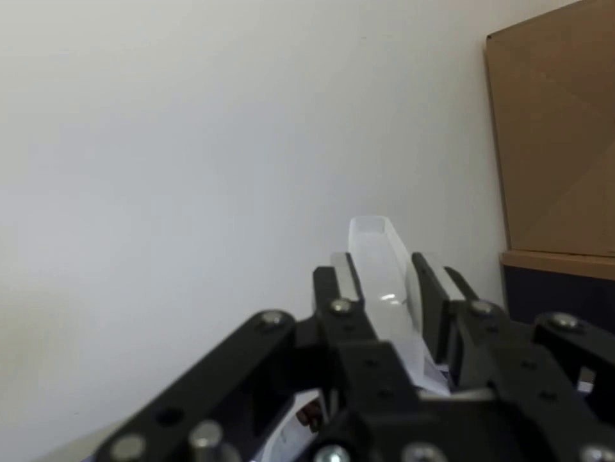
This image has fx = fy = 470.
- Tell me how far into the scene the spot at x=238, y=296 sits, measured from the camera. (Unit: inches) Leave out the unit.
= 32.9
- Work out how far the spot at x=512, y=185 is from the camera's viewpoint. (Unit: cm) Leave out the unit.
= 127.3
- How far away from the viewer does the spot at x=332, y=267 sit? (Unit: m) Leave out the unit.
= 0.160
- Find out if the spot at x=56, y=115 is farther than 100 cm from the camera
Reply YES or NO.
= NO.
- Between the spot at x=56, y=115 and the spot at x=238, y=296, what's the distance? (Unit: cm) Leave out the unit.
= 40.6
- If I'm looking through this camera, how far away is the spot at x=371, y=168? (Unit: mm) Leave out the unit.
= 1006
